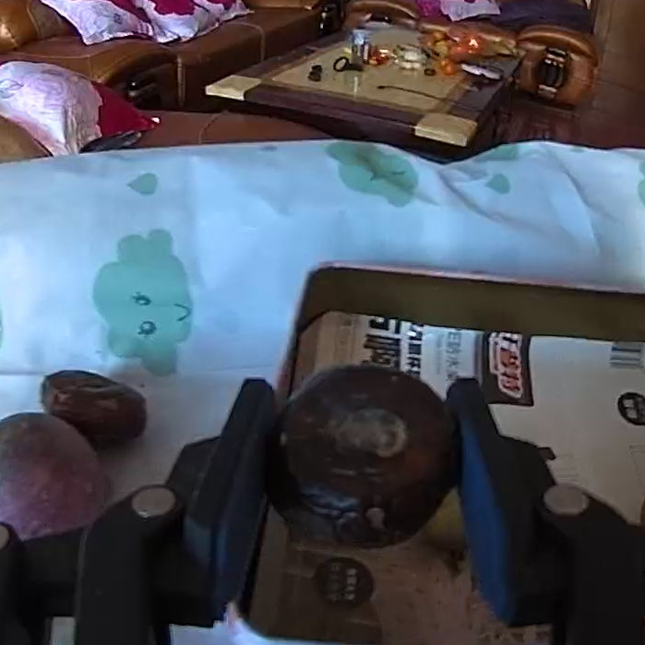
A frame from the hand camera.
Judging by the image, how wide do you think the dark brown fruit at x=363, y=460 is? (in metres)
about 0.034 meters

